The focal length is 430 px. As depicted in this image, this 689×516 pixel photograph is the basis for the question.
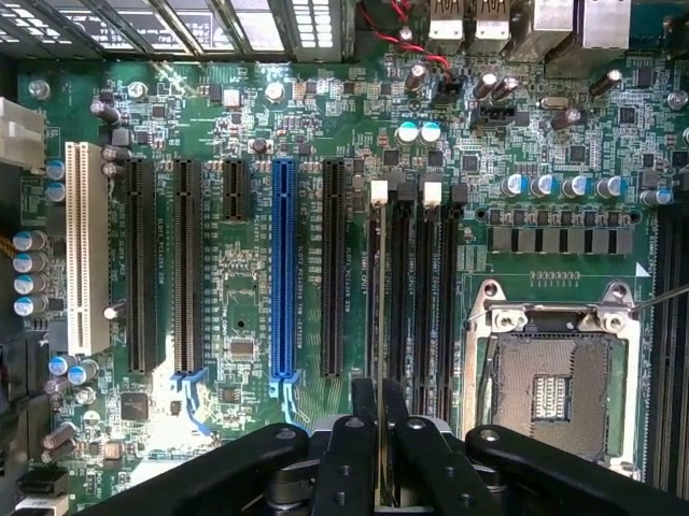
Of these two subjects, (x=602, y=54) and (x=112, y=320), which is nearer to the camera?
(x=602, y=54)

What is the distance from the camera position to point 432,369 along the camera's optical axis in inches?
7.19

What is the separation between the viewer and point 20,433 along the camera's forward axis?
0.550 ft

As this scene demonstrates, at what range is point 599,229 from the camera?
17.7 centimetres

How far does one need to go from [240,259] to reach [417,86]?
104 millimetres

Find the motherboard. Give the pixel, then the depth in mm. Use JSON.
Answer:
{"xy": [248, 321], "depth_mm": 184}

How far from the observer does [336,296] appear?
17.9 cm

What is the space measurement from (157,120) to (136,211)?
40mm

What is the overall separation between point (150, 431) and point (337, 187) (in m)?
0.135

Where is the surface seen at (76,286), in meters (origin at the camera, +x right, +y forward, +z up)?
(-0.107, 0.168, -0.009)

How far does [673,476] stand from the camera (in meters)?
0.185

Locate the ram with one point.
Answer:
[380,355]

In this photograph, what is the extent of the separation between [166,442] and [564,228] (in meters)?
0.196

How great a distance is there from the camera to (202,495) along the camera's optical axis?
7.8cm

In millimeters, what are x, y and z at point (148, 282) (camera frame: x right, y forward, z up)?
(-83, 179, -8)

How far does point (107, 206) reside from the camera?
0.178 metres

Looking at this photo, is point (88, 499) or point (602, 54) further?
point (88, 499)

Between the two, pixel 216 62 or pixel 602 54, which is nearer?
pixel 602 54

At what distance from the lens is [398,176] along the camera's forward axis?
0.179 m
